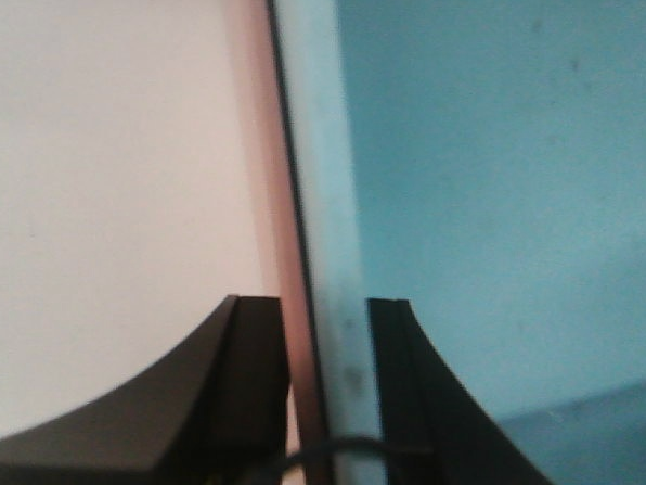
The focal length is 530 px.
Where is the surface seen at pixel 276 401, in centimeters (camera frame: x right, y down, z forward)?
(-0.8, 2.6, 8.9)

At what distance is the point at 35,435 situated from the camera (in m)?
0.063

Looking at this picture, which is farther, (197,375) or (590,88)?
(590,88)

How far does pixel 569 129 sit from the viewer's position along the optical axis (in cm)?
19.1

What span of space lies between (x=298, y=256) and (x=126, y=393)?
0.110 ft

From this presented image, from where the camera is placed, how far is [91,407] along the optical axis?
0.242 feet

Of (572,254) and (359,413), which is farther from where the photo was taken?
(572,254)

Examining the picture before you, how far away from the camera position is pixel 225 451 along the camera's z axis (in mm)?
77

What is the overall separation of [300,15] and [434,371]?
61 mm

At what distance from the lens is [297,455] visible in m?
0.083

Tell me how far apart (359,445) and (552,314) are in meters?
0.156

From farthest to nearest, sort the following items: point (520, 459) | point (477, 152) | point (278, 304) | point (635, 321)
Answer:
point (635, 321)
point (477, 152)
point (278, 304)
point (520, 459)

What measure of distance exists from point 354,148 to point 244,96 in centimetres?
5.9

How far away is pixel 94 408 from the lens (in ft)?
0.240

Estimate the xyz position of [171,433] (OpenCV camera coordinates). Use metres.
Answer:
(-0.018, 0.023, 0.065)

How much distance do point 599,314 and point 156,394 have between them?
0.195m

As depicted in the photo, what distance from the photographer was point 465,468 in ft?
0.221

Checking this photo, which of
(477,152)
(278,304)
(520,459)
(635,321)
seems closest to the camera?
(520,459)

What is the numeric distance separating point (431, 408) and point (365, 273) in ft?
0.450

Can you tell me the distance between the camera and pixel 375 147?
0.205m

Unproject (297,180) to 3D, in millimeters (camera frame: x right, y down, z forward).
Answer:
(-4, -10, 88)

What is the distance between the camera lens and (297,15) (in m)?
0.082
